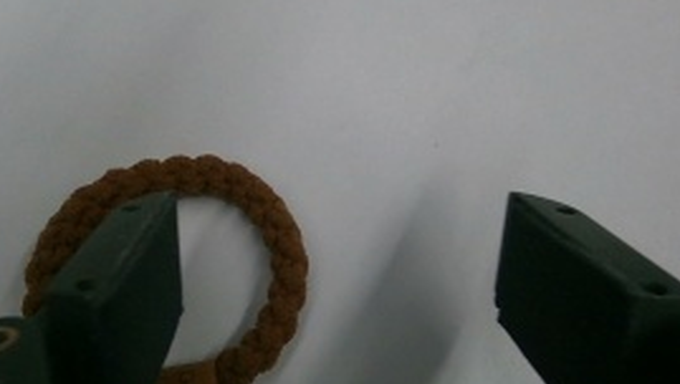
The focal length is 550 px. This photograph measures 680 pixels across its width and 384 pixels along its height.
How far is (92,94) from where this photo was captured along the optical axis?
122mm

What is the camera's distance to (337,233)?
0.124 m

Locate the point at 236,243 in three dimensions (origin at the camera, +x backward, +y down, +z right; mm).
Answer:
(-119, 11, -23)

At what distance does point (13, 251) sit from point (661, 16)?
172 millimetres

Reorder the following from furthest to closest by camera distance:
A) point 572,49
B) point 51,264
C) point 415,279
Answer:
1. point 572,49
2. point 415,279
3. point 51,264

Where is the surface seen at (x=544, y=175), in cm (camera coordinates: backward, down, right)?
(-13.7, -0.4, 4.9)

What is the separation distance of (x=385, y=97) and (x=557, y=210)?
0.184 ft

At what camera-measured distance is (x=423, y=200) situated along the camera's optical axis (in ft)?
0.425

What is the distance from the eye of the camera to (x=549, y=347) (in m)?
0.085

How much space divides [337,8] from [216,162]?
0.167ft

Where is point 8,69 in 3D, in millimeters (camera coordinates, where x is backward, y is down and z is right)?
(-119, -28, -76)

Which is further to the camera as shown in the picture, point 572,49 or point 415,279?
point 572,49

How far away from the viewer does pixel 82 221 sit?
110mm

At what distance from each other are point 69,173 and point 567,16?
130 mm

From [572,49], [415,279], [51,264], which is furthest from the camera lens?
[572,49]

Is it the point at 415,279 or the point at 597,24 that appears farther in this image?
the point at 597,24

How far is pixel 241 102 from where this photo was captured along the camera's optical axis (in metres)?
0.128

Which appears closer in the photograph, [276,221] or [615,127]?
[276,221]

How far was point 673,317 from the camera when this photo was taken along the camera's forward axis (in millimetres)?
68

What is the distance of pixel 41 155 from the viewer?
0.116 meters

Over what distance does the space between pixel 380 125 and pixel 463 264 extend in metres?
0.038

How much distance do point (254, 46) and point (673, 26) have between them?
0.369 ft

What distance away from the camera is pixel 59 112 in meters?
0.119
